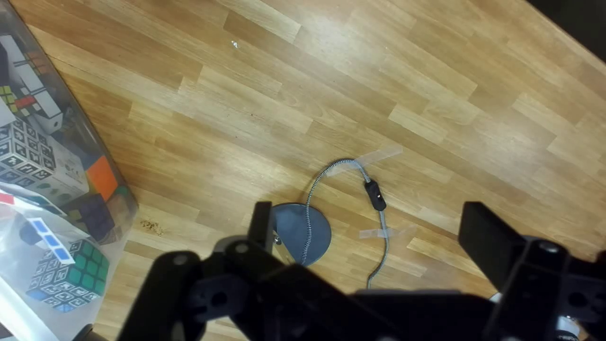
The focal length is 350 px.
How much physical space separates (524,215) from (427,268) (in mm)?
213

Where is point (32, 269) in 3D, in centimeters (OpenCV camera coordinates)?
(-29.8, 10.8, 38.3)

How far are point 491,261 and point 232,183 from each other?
0.48m

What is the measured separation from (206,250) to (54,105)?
0.33 metres

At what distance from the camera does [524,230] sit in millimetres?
696

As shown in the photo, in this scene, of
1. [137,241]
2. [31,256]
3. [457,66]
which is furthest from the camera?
[137,241]

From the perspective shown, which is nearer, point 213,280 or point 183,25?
point 213,280

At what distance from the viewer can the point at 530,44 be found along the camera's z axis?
515 mm

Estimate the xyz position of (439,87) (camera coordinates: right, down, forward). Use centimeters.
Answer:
(21.0, -13.0, 53.4)

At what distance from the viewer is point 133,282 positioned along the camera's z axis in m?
0.66

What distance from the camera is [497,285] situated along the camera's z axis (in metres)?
0.13

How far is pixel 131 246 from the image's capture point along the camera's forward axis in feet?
2.02

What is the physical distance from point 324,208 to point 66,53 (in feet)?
1.46

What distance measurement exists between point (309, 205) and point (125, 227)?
292 millimetres

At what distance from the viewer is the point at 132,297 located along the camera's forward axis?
0.68 meters

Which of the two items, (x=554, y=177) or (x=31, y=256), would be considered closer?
(x=31, y=256)

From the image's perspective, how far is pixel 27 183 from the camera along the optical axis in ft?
1.20

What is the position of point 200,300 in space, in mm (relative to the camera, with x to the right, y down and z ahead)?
(-33, 41, 111)

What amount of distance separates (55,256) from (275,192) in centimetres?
31.4

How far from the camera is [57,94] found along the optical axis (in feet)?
1.50

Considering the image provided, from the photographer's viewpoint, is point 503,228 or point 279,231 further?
point 279,231

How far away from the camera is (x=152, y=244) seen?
61.8 cm

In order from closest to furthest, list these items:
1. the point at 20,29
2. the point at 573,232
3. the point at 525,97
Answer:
the point at 20,29 < the point at 525,97 < the point at 573,232
